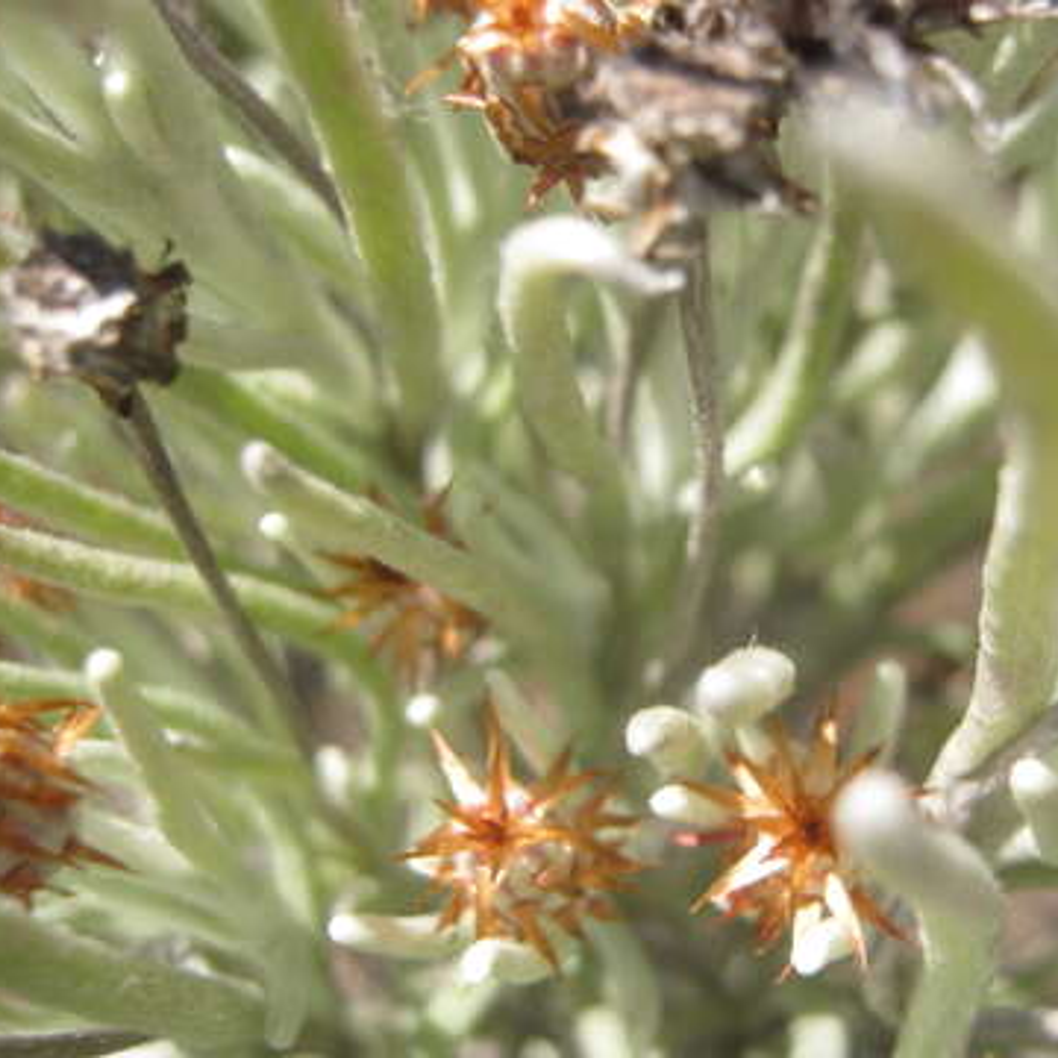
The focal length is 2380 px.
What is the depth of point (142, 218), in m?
0.11
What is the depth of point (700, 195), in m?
0.09
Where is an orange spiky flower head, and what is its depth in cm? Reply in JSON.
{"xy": [524, 850], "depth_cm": 11.0}
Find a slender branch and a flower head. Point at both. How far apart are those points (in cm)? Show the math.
Slender branch: pixel (703, 448), depth: about 10.5 cm
Flower head: pixel (794, 847), depth: about 10.4 cm
Gap in the image plane: about 1.8 cm
Depth gap = 10.5 - 10.4 = 0.1 cm
Total distance = sqrt(gap in the image plane^2 + depth gap^2) = sqrt(1.8^2 + 0.1^2) = 1.8 cm
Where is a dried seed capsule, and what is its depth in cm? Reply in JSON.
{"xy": [95, 315], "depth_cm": 9.8}
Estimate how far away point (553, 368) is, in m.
0.10
